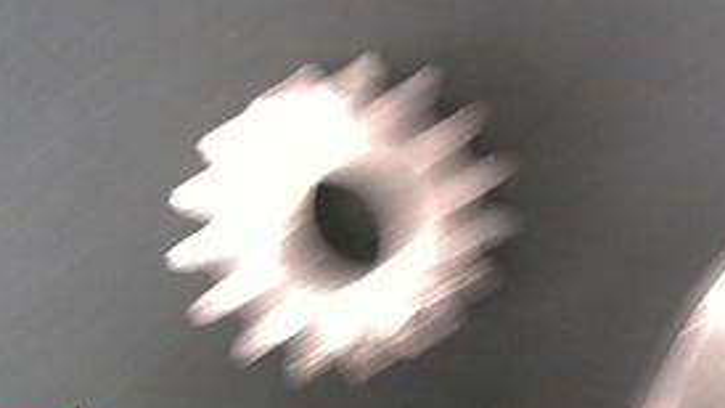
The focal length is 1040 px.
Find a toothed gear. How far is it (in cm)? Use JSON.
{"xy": [318, 133], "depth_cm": 16.2}
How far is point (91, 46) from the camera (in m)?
0.156
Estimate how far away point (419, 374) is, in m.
0.173
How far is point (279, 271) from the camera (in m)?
0.166
